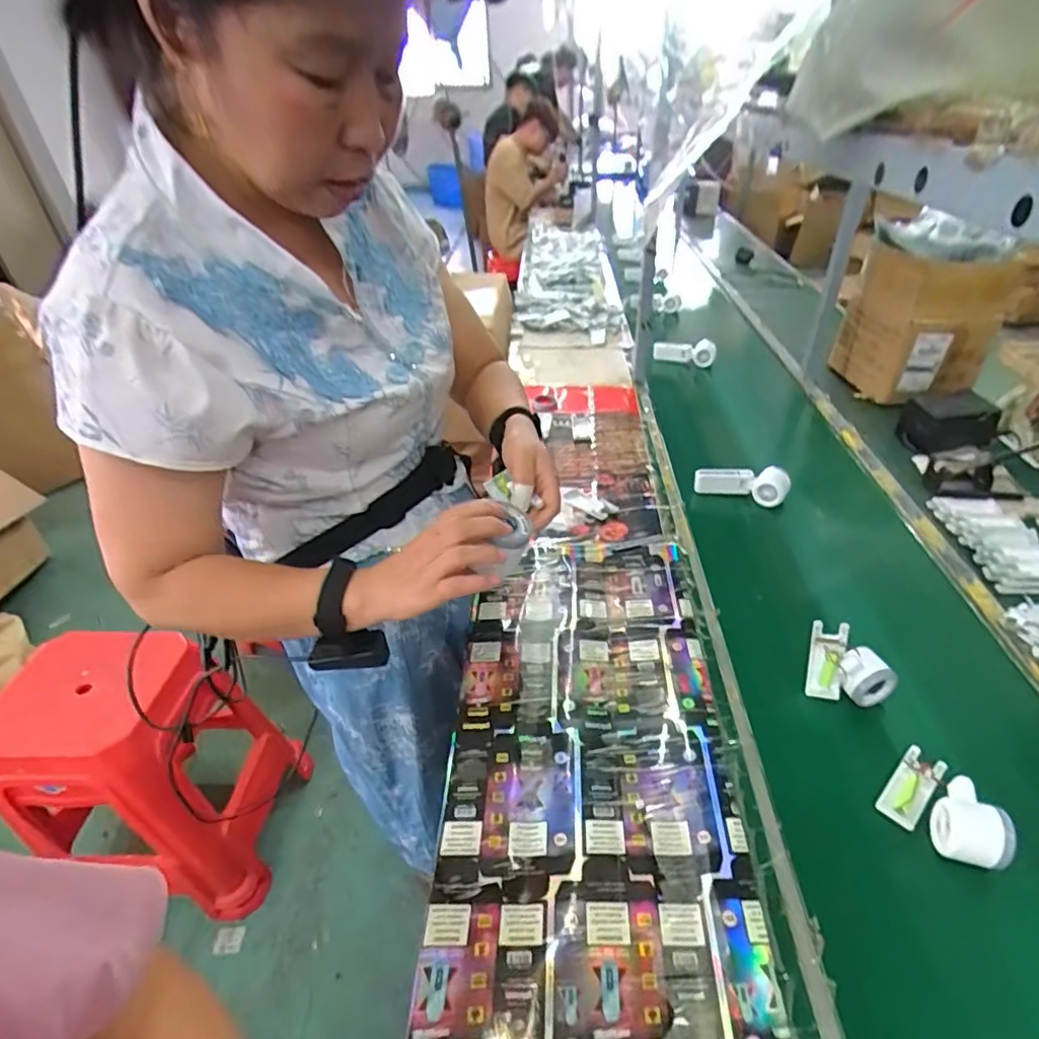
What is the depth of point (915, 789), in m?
0.64
